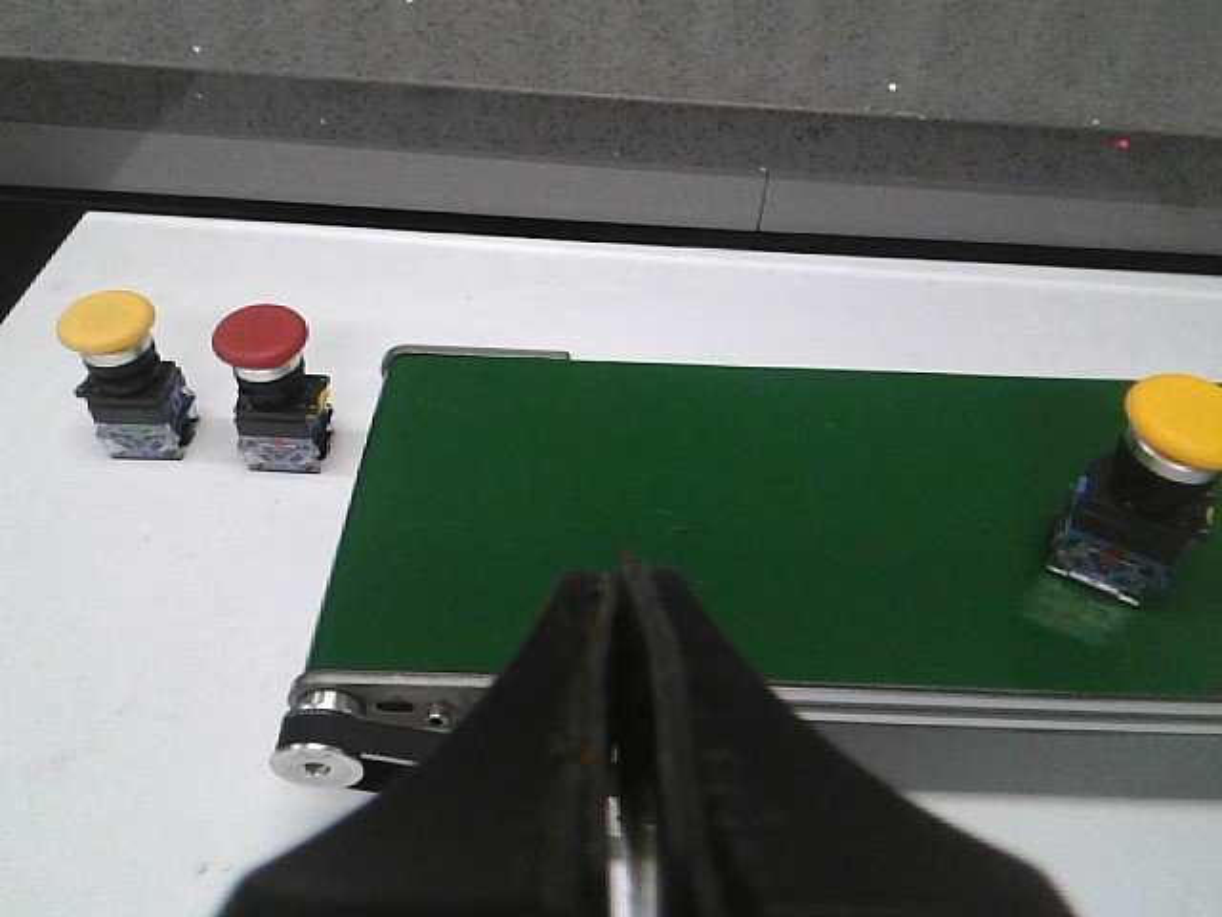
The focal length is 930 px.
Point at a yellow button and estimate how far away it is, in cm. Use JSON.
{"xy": [1173, 409], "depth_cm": 30.3}
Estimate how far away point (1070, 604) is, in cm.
32.6
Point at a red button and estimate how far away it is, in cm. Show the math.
Position in the image: (260, 335)
Edges: (212, 336), (306, 336)
Size in pixels = 306 − 212 = 94 px
True size ≈ 3.8 cm
Distance = focal length × true size / size in pixels = 930 × 3.8 / 94 = 37.6 cm
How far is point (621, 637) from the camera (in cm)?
11.3
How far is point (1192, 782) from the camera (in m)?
0.352
